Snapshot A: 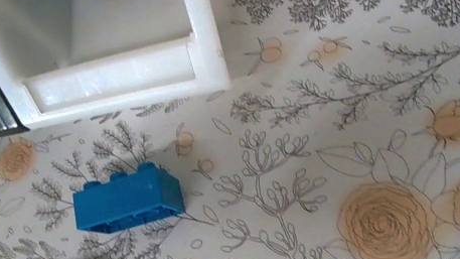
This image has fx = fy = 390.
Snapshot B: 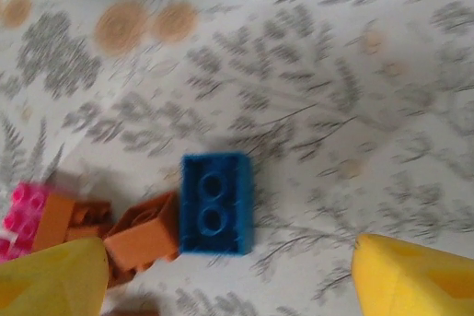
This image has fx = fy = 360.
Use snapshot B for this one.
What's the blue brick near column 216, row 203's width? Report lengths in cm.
3.6cm.
